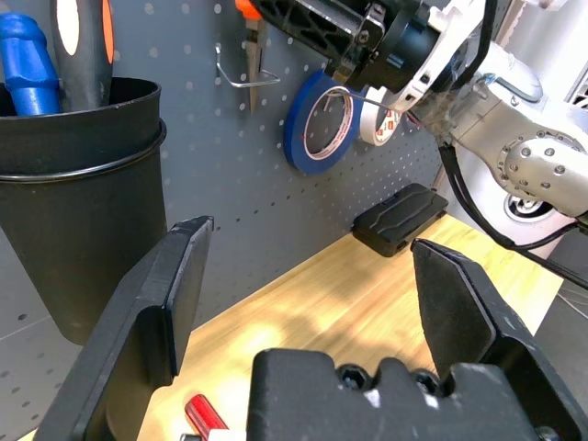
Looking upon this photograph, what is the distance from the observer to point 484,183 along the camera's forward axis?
40.65 inches

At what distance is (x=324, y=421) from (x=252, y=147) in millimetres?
303

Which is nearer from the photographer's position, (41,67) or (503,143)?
(41,67)

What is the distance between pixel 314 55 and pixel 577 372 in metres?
1.286

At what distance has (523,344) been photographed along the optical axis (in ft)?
0.246

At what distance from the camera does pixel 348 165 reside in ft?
1.554

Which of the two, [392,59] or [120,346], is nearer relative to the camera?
[120,346]

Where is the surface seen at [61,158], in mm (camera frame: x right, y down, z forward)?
(-84, -24, 131)

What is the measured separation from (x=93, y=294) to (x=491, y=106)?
270 millimetres

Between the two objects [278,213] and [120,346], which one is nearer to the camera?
[120,346]

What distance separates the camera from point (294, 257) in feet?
1.590

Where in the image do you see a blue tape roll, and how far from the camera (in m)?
(321, 124), 0.388 m

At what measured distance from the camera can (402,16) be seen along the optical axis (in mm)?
204

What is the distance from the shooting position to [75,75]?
0.559 ft

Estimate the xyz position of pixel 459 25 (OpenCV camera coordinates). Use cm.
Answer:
(9.8, -11.6, 20.7)

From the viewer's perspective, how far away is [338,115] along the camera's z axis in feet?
1.325

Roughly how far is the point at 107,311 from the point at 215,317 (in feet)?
1.290

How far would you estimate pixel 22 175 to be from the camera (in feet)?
0.428

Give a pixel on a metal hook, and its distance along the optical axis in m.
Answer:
(242, 73), 0.289 m
